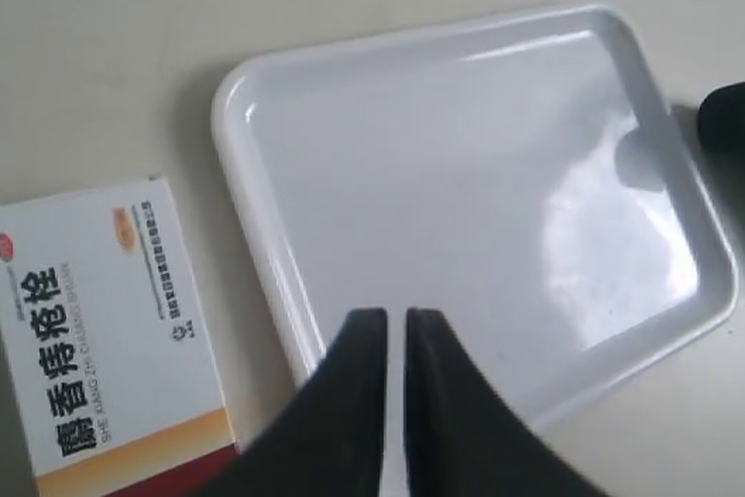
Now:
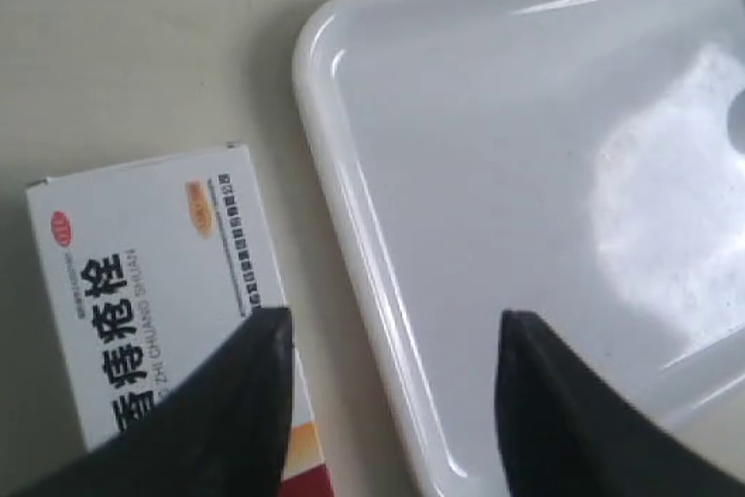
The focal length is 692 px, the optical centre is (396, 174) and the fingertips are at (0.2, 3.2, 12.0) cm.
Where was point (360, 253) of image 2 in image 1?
[272, 271]
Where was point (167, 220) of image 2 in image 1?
[96, 240]
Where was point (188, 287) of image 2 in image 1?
[114, 295]
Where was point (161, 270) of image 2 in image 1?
[91, 281]
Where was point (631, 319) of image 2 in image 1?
[521, 324]
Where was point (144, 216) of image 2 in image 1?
[76, 236]
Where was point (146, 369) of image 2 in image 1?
[77, 362]
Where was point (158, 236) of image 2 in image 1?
[88, 253]
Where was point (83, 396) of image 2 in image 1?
[22, 385]
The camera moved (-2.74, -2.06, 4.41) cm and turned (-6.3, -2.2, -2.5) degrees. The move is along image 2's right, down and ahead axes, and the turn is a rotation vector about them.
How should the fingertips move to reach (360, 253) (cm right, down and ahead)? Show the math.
In image 1: (272, 271)
Lens distortion: small
Without the rotation = (272, 271) rotated by (6.3, 2.2, 2.5) degrees = (298, 189)
Shift in y = 189 - 253 = -64 px
Pixels from centre = 189 - 174 = 15 px
Depth = (focal length * move down - pixels from centre * move ahead) / shift = (692 * (-2.06) - 15 * 4.41) / (-64) = (-1425.52 - 66.15) / (-64) = -1491.67 / (-64) = 23.3 cm
Right of the camera = (x - centre x) * depth / focal length = (360 - 396) * 23.3 / 692 = -1.2 cm
Down from the camera = (y - centre y) * depth / focal length = (253 - 174) * 23.3 / 692 = 2.7 cm
From the fingertips = (right, down, depth) - fingertips = (-1.2, 2.7, 23.3) - (0.2, 3.2, 12.0) = (-1.4, -0.5, 11.3) cm
Between the fingers? no
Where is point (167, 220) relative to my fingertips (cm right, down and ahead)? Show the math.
In image 1: (96, 240)
Lens distortion: small
Without the rotation = (96, 240) rotated by (6.3, 2.2, 2.5) degrees = (127, 151)
Shift in y = 151 - 220 = -69 px
Pixels from centre = 151 - 174 = -23 px
Depth = (focal length * move down - pixels from centre * move ahead) / shift = (692 * (-2.06) - (-23) * 4.41) / (-69) = (-1425.52 - (-101.43)) / (-69) = -1324.09 / (-69) = 19.2 cm
Right of the camera = (x - centre x) * depth / focal length = (167 - 396) * 19.2 / 692 = -6.4 cm
Down from the camera = (y - centre y) * depth / focal length = (220 - 174) * 19.2 / 692 = 1.3 cm
From the fingertips = (right, down, depth) - fingertips = (-6.4, 1.3, 19.2) - (0.2, 3.2, 12.0) = (-6.6, -1.9, 7.2) cm
Between the fingers? no
